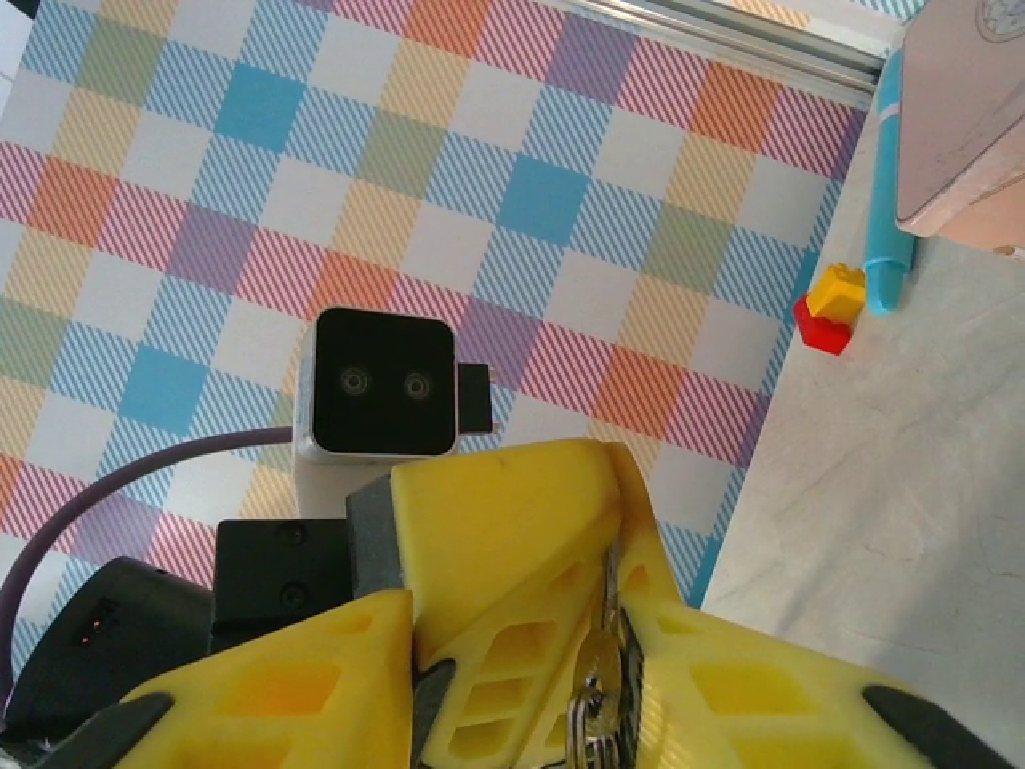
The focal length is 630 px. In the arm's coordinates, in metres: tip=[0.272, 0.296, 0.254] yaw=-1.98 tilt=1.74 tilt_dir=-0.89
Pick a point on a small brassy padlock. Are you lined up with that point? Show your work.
Small brassy padlock: at (596, 667)
Where the gripper would land if lowered straight down: (515, 624)
Offset right in the image ~ -0.002 m
Offset up in the image ~ 0.002 m
Image right, in the arm's axes = (cos(yaw), sin(yaw)) = (cos(-1.98), sin(-1.98)) = (-0.398, -0.917)
Image up, in the arm's axes = (-sin(yaw), cos(yaw)) = (0.917, -0.398)
Move = offset right * image right + offset up * image up = -0.002 * (-0.398, -0.917) + 0.002 * (0.917, -0.398) = (0.003, 0.001) m
Goal = tip + move = (0.272, 0.296) + (0.003, 0.001) = (0.275, 0.297) m
Length of the move = sqrt(0.003**2 + 0.001**2) = 0.003 m
Lined up (within 0.02 m)? 0.003 < 0.02, so yes
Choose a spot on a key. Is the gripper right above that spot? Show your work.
Key: at (609, 571)
Where the gripper would land if lowered straight down: (515, 624)
Offset right in the image ~ 0.013 m
Offset up in the image ~ 0.001 m
Image right, in the arm's axes = (cos(yaw), sin(yaw)) = (cos(-1.98), sin(-1.98)) = (-0.398, -0.917)
Image up, in the arm's axes = (-sin(yaw), cos(yaw)) = (0.917, -0.398)
Move = offset right * image right + offset up * image up = 0.013 * (-0.398, -0.917) + 0.001 * (0.917, -0.398) = (-0.004, -0.012) m
Goal = tip + move = (0.272, 0.296) + (-0.004, -0.012) = (0.268, 0.284) m
Length of the move = sqrt((-0.004)**2 + (-0.012)**2) = 0.013 m
Lined up (within 0.02 m)? 0.013 < 0.02, so yes
